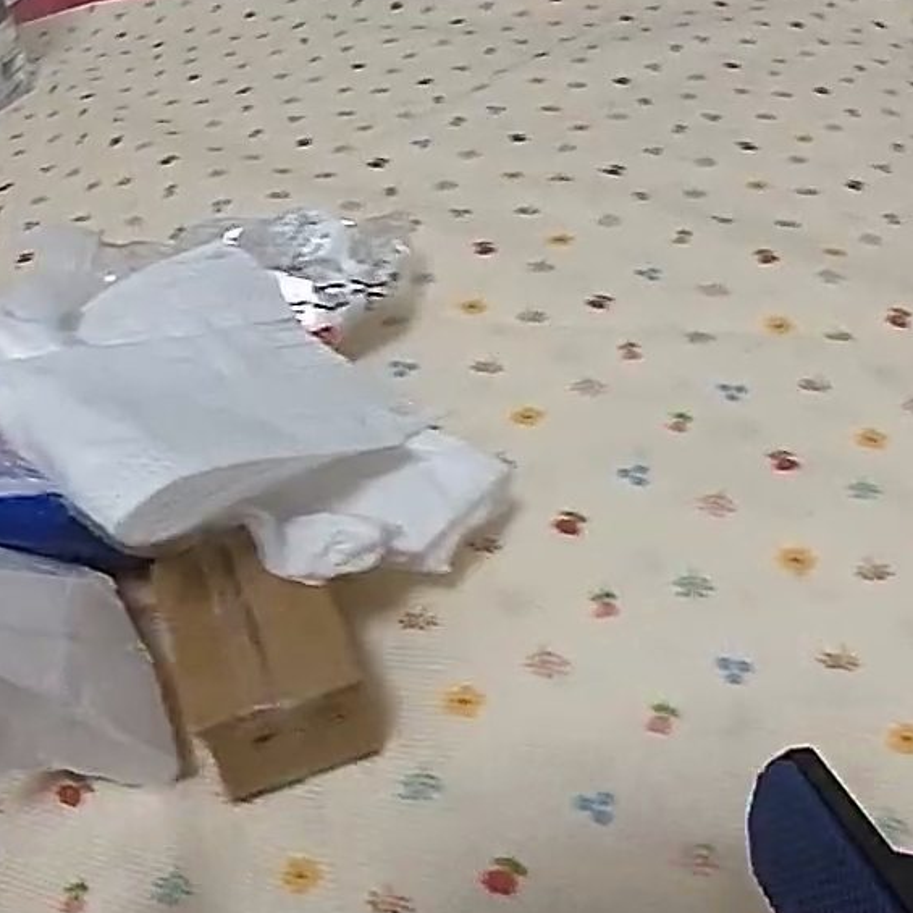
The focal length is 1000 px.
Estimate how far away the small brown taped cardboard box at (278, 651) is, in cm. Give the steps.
Real span ≈ 3.4 cm
Edge pixels: (170, 692), (346, 626)
Span in pixels = √((346 - 170)² + (692 - 626)²) = 188 px
Depth = focal length · real span / span in pixels = 1000 · 3.4 / 188 = 18.1 cm
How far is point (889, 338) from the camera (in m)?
0.25
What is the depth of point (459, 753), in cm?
18.5
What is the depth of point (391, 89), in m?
0.42
